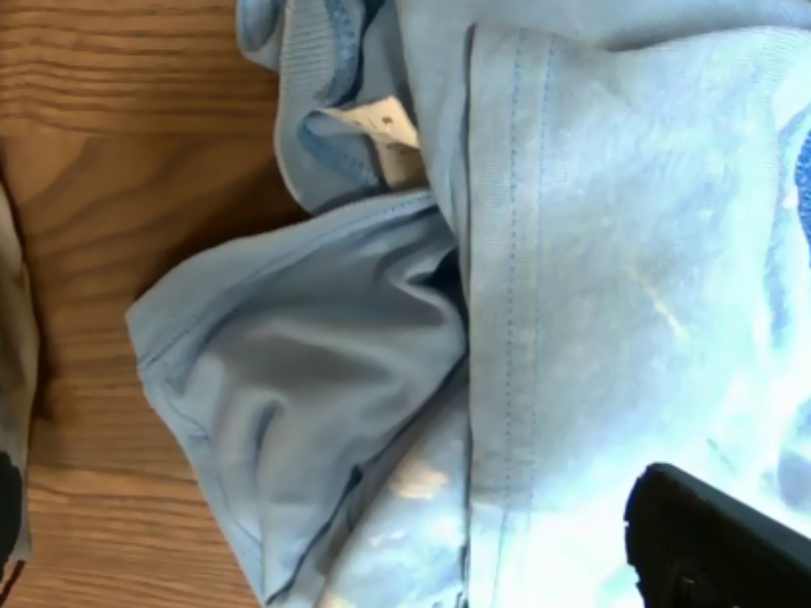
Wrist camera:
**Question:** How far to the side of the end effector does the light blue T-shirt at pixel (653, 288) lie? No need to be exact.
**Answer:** 3 in right, roughly.

